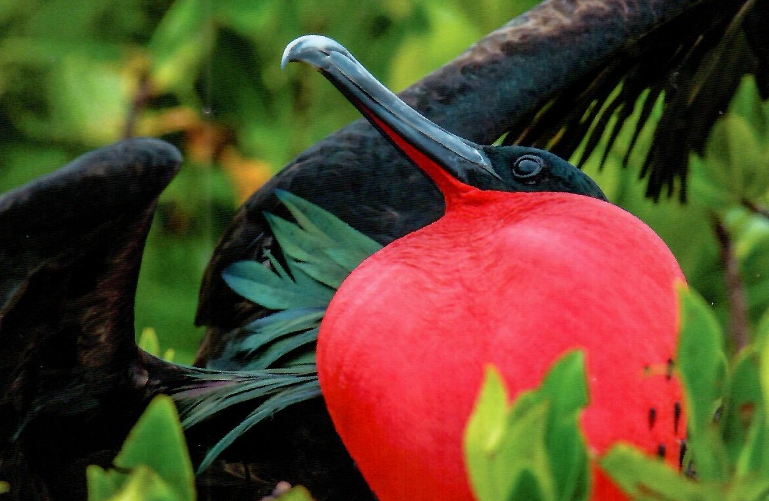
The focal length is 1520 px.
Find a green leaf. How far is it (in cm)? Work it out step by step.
Location: (703, 382)
Endpoints: (694, 292), (710, 479)
Apparent span = sqrt((710 - 694)^2 + (479 - 292)^2) = 188 px
True span: about 7.8 cm
Depth = focal length * true span / apparent span = 1520 * 7.8 / 188 = 63.1 cm
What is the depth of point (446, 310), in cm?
82.4
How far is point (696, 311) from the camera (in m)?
0.621
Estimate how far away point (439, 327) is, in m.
0.816
